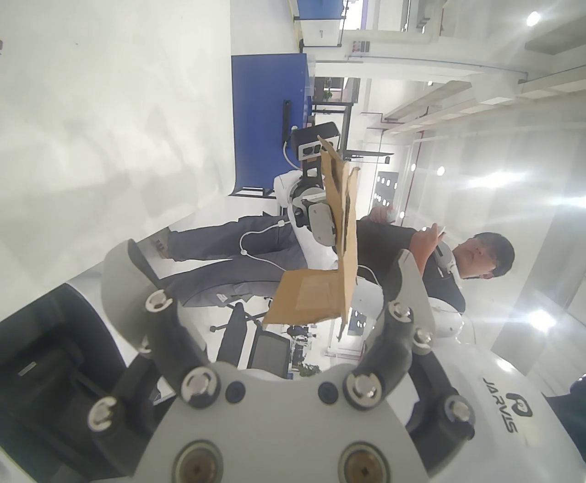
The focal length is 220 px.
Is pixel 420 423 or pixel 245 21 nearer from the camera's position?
pixel 420 423

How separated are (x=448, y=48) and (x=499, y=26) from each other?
1126 millimetres

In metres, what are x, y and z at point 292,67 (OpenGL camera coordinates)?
(0.023, 0.525, -0.643)

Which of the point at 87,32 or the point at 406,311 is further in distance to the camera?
the point at 87,32

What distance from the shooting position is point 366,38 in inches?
169.29

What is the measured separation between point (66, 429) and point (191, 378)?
0.760 m

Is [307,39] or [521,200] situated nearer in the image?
[521,200]

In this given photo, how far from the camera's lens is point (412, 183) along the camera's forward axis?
7.120 m

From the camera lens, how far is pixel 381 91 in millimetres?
6049

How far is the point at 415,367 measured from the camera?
0.080 meters

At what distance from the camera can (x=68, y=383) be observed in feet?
1.686

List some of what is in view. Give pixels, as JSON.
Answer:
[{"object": "carton", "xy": [339, 215]}]

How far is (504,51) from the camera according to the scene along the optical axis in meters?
3.741

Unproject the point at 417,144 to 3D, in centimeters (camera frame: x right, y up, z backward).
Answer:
(431.7, 315.2, -696.9)

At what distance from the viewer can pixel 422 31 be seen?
14.248 ft

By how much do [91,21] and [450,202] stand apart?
7.139 m

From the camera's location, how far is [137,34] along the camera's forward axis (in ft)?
0.871

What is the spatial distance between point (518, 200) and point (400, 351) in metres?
6.050
